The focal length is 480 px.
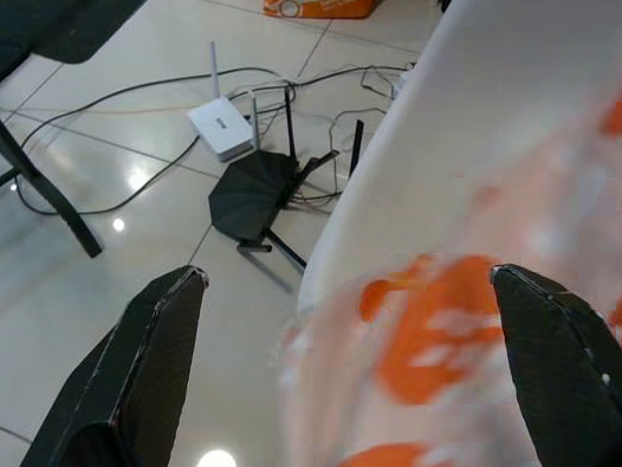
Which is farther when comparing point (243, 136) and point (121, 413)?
point (243, 136)

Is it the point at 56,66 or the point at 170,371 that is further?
the point at 56,66

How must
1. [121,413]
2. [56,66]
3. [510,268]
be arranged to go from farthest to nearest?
1. [56,66]
2. [510,268]
3. [121,413]

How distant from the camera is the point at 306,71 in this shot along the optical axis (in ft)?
3.83

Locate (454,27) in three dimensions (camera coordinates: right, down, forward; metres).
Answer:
(0.137, -0.196, 0.455)

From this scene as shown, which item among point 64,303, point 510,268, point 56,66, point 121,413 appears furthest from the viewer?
point 56,66

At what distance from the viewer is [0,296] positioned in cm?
87.3

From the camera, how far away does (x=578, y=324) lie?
0.262ft

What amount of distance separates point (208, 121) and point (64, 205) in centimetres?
34.9

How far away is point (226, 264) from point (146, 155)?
32.1 centimetres

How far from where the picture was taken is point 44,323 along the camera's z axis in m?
0.85

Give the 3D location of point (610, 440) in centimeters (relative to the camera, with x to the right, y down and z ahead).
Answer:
(4.3, 3.0, 6.8)

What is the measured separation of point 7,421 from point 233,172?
577 mm

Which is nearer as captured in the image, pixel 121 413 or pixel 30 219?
pixel 121 413

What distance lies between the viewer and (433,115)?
1.606 feet

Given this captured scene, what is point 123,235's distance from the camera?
0.93 metres

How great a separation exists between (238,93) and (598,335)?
1120mm

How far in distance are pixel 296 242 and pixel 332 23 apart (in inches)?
26.08

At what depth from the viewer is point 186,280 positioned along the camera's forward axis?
9.9 centimetres

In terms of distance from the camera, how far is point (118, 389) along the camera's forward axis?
70 mm

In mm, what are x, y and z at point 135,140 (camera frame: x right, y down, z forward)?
(-380, -203, 1051)

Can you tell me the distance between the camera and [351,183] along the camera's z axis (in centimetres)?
50.5

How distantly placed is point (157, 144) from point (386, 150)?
685 millimetres
